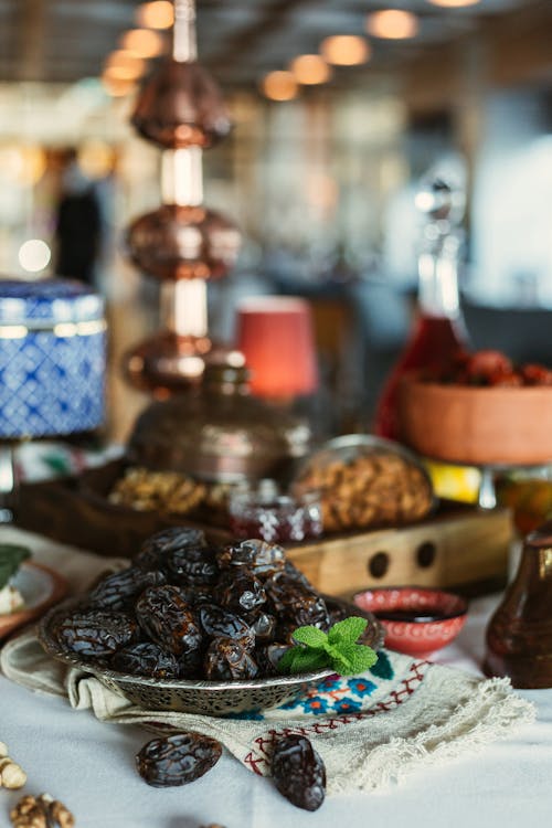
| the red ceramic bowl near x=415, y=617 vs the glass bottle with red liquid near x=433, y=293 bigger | The glass bottle with red liquid |
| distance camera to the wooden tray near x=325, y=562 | 123.0 cm |
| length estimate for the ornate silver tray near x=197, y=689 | 20.1 cm |
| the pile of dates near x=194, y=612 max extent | 17.6 cm |
